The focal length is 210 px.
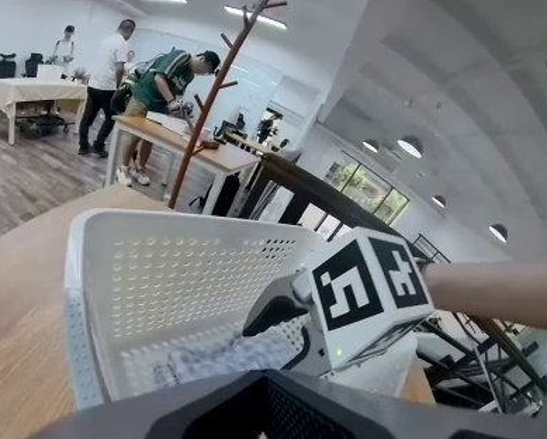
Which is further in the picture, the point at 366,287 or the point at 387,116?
the point at 387,116

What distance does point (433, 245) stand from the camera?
5.422m

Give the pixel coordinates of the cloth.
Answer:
[213,360]

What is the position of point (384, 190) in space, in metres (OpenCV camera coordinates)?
(2.970, -0.861, 5.505)

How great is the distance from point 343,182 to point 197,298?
5864 mm

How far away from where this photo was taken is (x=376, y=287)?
11.3cm

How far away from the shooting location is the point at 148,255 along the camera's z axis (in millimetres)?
211

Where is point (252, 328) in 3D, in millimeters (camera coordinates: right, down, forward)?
(-26, 136, 240)

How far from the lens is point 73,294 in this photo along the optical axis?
0.087 m

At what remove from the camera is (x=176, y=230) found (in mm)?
222

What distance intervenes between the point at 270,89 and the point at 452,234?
6.113m

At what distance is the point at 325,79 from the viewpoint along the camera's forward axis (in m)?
4.360

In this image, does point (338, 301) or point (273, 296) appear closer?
point (338, 301)

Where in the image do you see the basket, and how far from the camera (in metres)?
(82, 291), 0.091 metres

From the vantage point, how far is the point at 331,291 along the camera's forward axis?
137 millimetres

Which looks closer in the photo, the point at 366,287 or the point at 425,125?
the point at 366,287

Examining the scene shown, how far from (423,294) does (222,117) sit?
509.9 cm

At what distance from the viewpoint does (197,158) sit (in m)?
1.326

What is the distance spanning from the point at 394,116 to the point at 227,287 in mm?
5683
